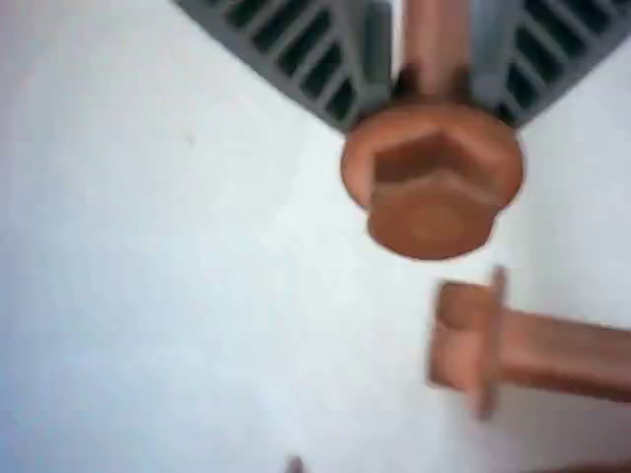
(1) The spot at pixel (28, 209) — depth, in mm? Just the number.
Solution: 154
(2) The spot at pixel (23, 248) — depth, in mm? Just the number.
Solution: 164
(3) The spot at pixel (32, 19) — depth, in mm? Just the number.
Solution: 118
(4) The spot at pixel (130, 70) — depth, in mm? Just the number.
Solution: 124
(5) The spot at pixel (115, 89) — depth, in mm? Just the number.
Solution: 128
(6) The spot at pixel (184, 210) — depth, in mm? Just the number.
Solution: 152
